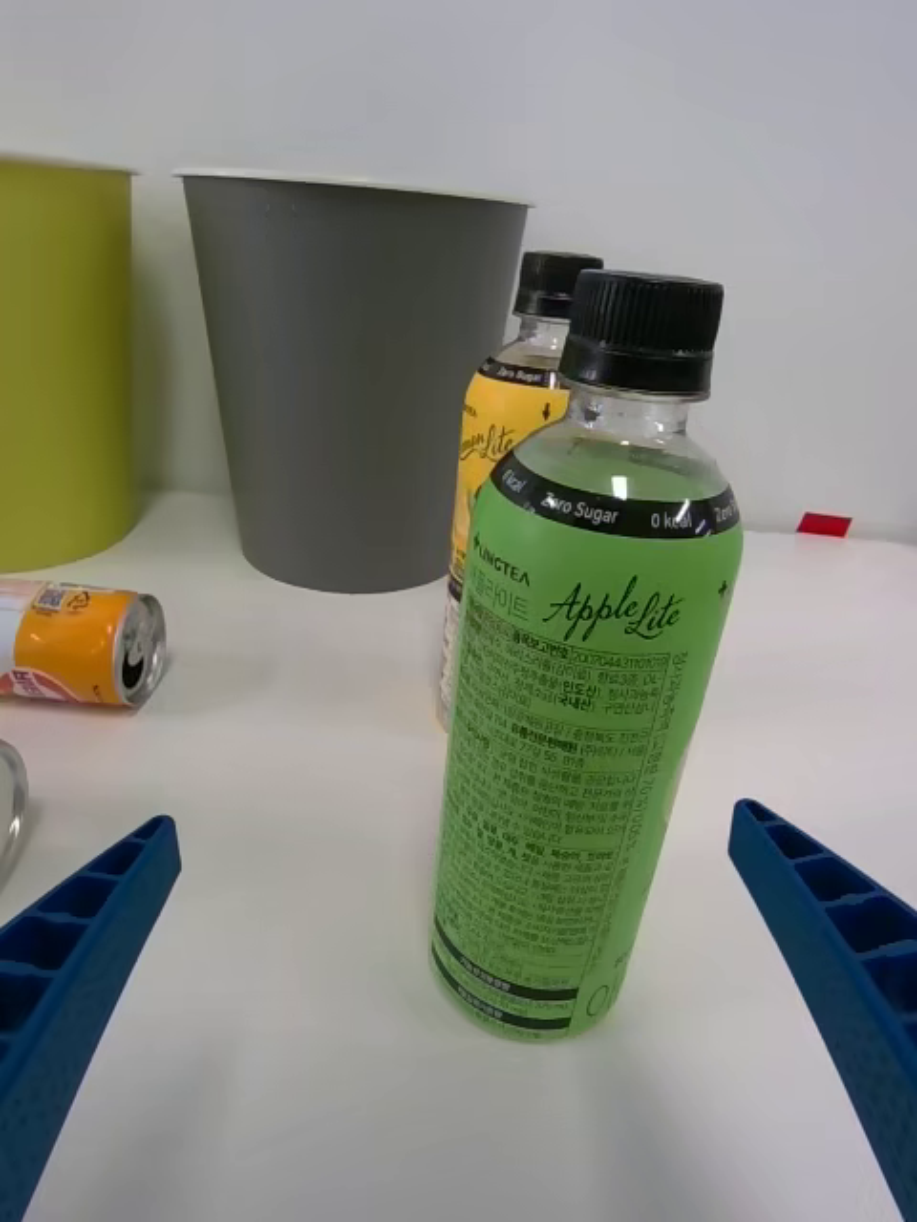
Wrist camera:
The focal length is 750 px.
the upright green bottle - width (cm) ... 5.8
